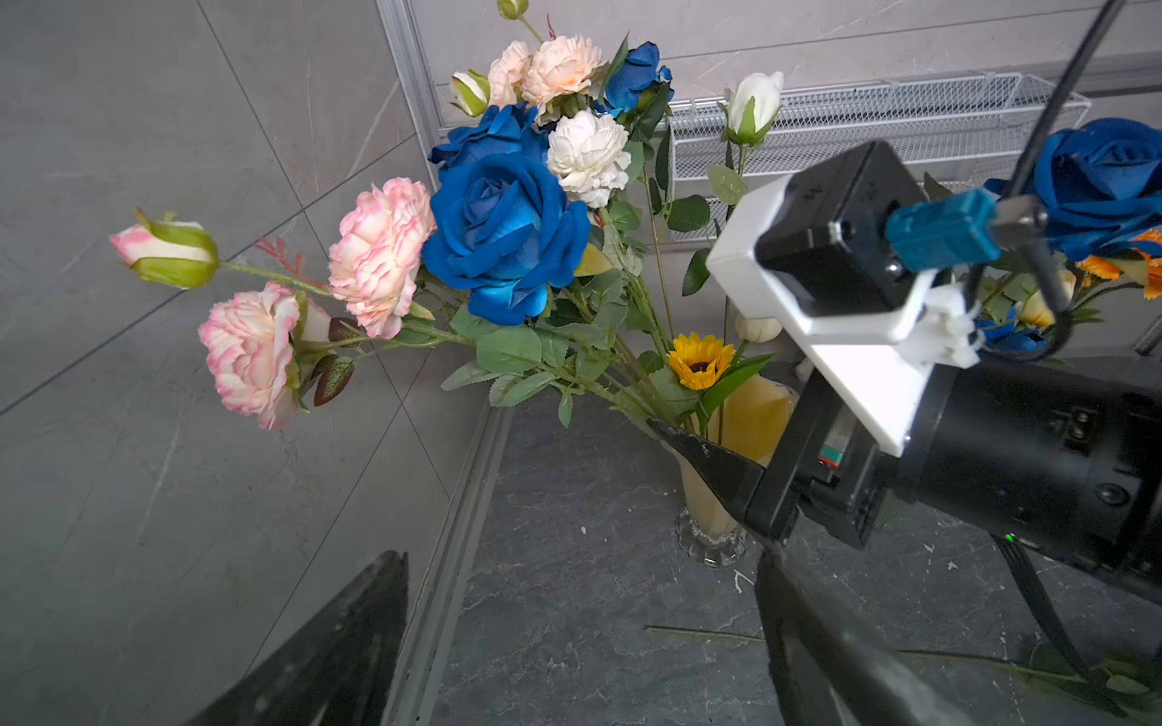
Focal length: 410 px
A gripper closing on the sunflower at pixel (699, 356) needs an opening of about five centimetres.
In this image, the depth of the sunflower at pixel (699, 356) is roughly forty-two centimetres.
